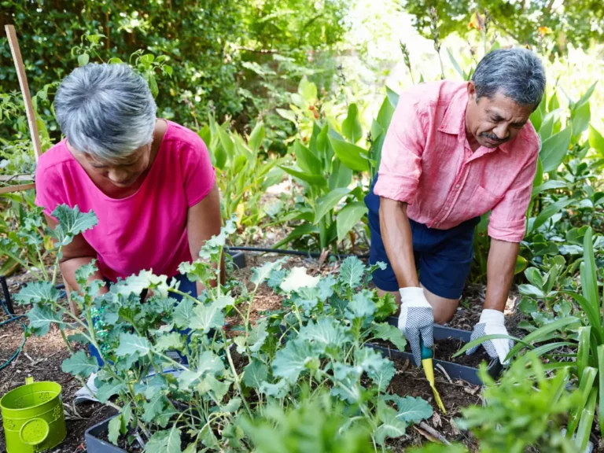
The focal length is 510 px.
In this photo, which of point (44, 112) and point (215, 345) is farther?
point (44, 112)

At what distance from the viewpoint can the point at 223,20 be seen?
5.21 metres

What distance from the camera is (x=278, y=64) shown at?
645cm

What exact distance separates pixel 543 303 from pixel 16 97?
2.70 meters

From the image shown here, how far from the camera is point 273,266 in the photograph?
1.26m

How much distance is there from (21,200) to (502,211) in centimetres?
215

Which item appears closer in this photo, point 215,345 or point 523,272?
point 215,345

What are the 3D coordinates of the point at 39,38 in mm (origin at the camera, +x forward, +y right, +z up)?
(3693, -1915, 1375)

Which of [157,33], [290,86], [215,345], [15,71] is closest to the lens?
[215,345]

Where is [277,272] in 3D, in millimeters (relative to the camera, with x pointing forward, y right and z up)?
(1256, -62, -114)

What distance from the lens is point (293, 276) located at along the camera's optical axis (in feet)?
3.90

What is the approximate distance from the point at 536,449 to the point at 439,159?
97cm

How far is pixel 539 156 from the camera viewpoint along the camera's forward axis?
215cm

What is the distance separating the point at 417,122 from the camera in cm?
165

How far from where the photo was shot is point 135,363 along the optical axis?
1.33m

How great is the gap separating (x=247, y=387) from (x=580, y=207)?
5.85ft

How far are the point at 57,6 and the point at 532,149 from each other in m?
3.73

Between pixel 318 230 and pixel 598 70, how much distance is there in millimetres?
3775

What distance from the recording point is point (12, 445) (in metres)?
1.27

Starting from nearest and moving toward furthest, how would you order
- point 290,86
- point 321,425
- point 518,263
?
point 321,425 → point 518,263 → point 290,86

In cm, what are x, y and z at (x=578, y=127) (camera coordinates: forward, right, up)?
(248, 135, 48)

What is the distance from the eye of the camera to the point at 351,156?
2.24 m

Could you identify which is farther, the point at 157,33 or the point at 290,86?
the point at 290,86
